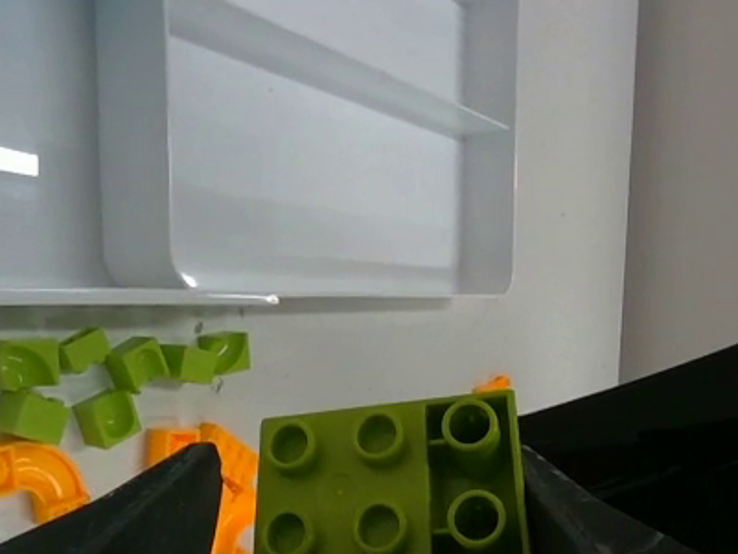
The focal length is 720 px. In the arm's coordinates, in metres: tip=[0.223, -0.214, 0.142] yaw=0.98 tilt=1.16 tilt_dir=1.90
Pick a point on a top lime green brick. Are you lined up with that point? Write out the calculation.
Top lime green brick: at (389, 492)
Going straight down, the gripper lands at: (41, 418)
Gap right in the image ≈ -0.019 m (measured parallel to the ground, though from here the point appears right of the landing spot)
Gap up in the image ≈ -0.001 m
Image right, in the arm's axes = (cos(yaw), sin(yaw)) = (cos(0.98), sin(0.98)) = (0.557, 0.830)
Image up, in the arm's axes = (-sin(yaw), cos(yaw)) = (-0.830, 0.557)
Move = gap right * image right + gap up * image up = -0.019 * (0.557, 0.830) + (-0.001) * (-0.830, 0.557) = (-0.010, -0.016) m
Target = tip + move = (0.223, -0.214) + (-0.010, -0.016) = (0.213, -0.230) m
Length of the move = sqrt((-0.010)^2 + (-0.016)^2) = 0.019 m
Lined up (within 0.02 m)? 0.019 < 0.02, so yes
